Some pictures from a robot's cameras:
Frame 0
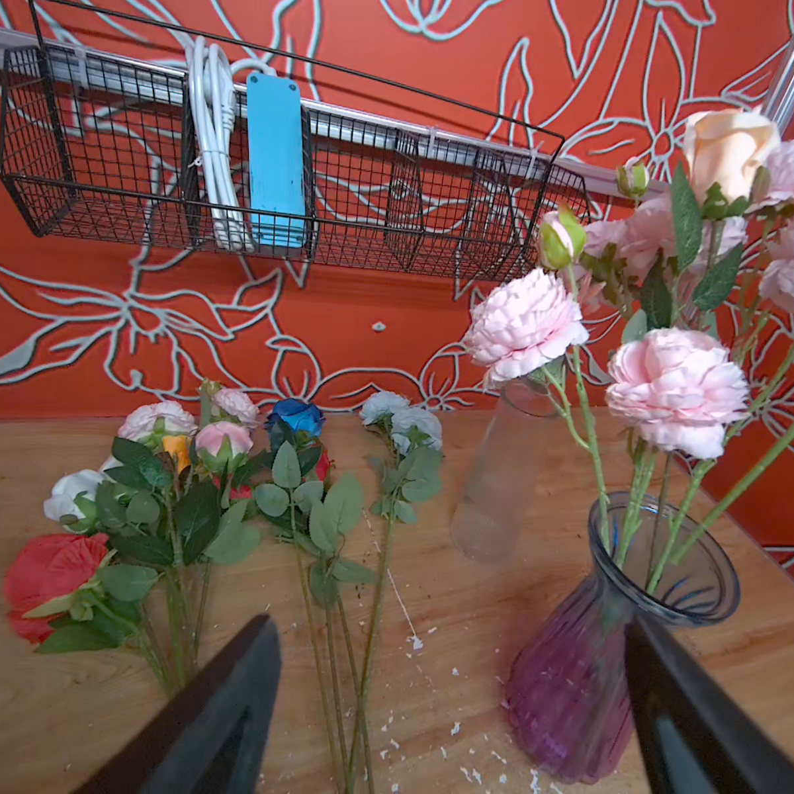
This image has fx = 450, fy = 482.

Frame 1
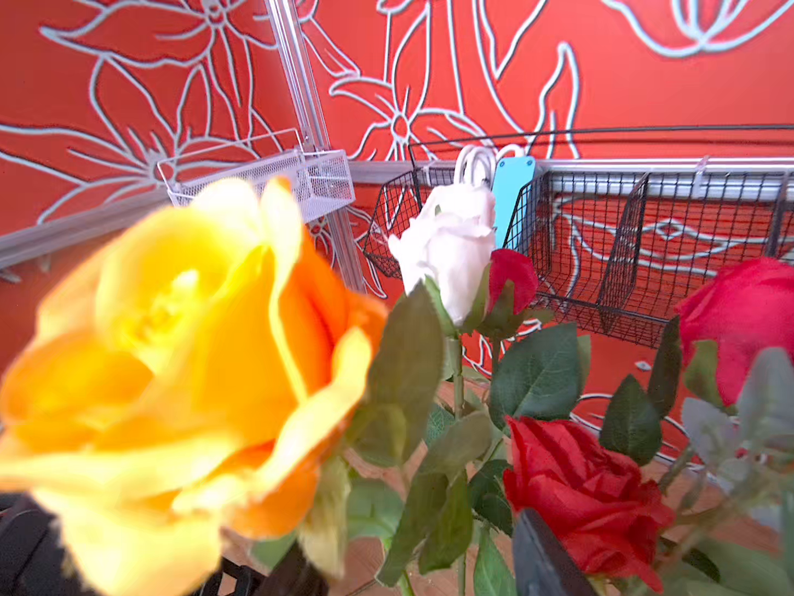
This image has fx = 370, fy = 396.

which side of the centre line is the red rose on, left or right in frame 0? Left
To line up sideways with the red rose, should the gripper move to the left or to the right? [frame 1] Right
